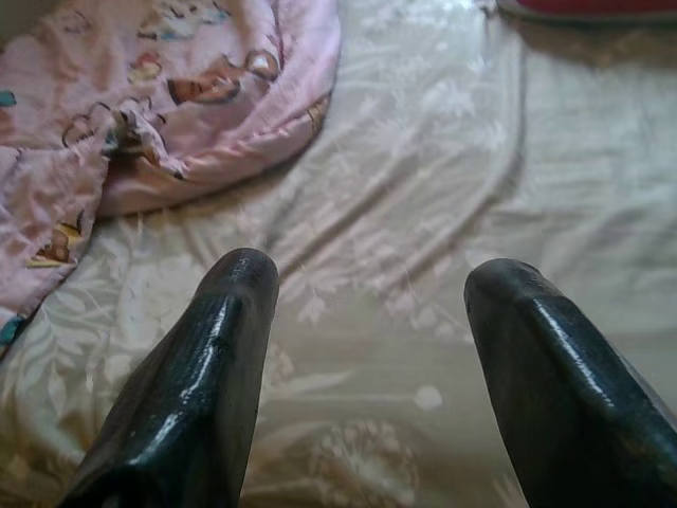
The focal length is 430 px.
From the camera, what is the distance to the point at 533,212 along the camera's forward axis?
454mm

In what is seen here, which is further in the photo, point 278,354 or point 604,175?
point 604,175

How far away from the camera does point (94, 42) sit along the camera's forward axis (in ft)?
2.583

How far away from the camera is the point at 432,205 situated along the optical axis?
1.574 feet

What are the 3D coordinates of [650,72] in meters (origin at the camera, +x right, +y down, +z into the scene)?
(0.428, -0.251, 0.586)

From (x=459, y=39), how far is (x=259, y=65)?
33.5 centimetres

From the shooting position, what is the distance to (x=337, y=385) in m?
0.366

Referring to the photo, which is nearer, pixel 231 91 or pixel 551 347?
pixel 551 347

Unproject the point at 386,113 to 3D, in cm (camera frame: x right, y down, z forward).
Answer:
(6.4, -19.6, 59.9)

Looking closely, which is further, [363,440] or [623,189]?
[623,189]

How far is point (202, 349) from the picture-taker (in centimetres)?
6.2

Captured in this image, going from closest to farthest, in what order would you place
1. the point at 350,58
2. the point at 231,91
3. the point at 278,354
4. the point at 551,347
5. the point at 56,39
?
the point at 551,347
the point at 278,354
the point at 231,91
the point at 350,58
the point at 56,39

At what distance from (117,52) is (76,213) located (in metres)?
0.406

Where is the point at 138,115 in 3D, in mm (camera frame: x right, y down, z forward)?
(-251, -170, 525)

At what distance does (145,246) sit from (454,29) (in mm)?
610

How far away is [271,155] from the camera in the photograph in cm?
52.6

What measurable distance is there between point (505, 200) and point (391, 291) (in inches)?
6.75

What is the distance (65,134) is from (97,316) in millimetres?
294

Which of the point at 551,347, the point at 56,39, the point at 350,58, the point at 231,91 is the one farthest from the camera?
the point at 56,39

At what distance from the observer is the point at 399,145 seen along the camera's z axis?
551 millimetres

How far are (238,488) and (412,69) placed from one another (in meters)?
0.687

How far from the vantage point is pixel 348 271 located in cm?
43.8

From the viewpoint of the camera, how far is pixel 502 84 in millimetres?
610
